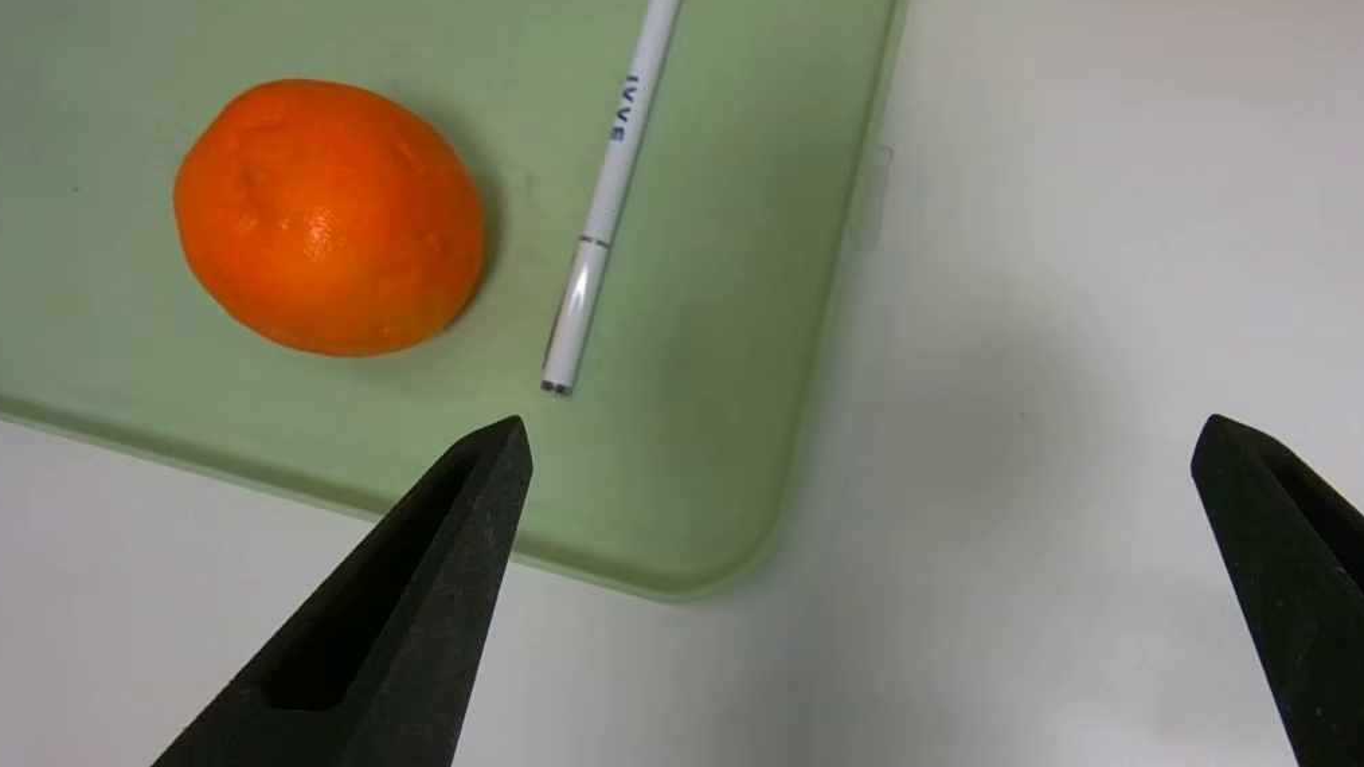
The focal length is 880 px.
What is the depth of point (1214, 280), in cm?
23.2
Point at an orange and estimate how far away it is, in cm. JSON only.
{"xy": [325, 196], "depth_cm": 21.1}
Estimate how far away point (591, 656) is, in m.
0.264
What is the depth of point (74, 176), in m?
0.316
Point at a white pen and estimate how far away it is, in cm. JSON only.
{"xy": [600, 230], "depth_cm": 26.0}
